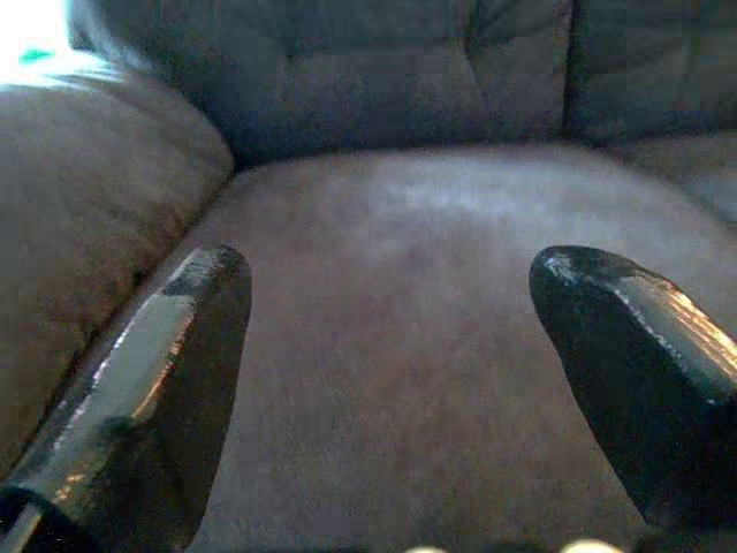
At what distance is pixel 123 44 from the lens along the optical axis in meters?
0.556

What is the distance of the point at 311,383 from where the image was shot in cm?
24.8

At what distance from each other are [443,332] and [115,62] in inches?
21.24

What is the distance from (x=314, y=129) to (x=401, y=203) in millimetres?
237

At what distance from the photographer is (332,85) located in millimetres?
565

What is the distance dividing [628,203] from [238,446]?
35.1cm

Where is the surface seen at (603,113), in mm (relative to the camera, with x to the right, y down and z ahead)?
(313, -202, 603)

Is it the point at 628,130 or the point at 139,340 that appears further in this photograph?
the point at 628,130

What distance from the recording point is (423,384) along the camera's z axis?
0.797 feet

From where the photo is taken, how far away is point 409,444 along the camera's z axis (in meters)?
0.223

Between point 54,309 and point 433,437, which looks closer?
point 433,437

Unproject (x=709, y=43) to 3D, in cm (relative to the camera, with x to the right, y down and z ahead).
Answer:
(43.0, -27.9, 57.4)

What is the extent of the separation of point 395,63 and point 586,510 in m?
0.510

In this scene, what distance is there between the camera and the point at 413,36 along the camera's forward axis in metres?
0.562

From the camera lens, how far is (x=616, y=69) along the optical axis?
1.939 feet

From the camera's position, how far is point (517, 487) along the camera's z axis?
212 millimetres

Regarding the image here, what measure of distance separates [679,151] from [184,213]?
545mm

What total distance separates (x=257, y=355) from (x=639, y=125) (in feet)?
1.924

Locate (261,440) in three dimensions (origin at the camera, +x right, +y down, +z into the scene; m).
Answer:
(-0.051, 0.086, 0.229)

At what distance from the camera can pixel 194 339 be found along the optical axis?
0.067 metres

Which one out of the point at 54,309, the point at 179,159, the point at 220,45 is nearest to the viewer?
the point at 54,309

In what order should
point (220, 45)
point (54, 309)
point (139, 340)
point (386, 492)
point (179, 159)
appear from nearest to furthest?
point (139, 340), point (386, 492), point (54, 309), point (179, 159), point (220, 45)

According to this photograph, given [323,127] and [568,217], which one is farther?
[323,127]
